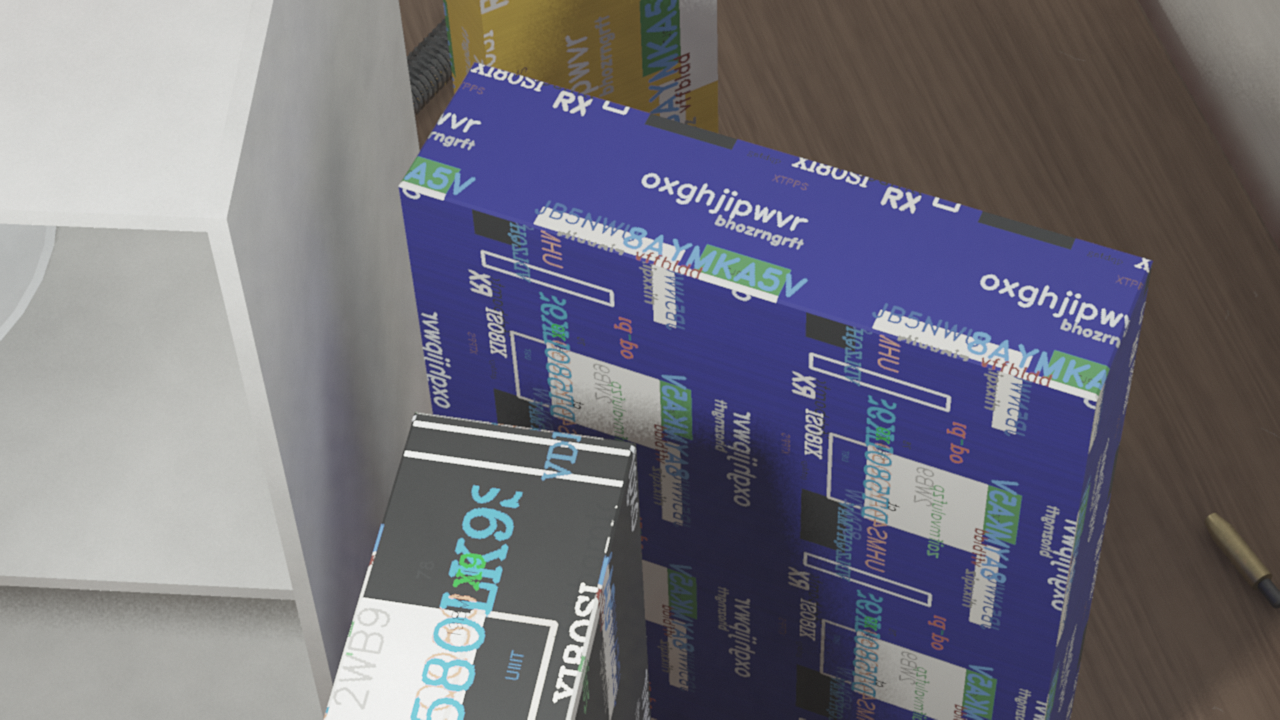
Prompt: Do you think pixel 70,653 or the box seen at 789,399 is closer to the camera?
Response: the box seen at 789,399

Prompt: How much distance separates the camera from pixel 398,353, in centimeters?
Response: 96.1 centimetres

Prompt: Farther one, pixel 3,573 or pixel 489,586?
Response: pixel 3,573

Prompt: How far does the box seen at 789,399 sit from pixel 3,573, in centimeters?
Response: 23.6 centimetres

Prompt: Which is the closer of the two, pixel 1228,537 or pixel 910,615?
Response: pixel 910,615

Prompt: Camera-to-pixel 894,415 range, in centimeters?
Response: 78.2 centimetres

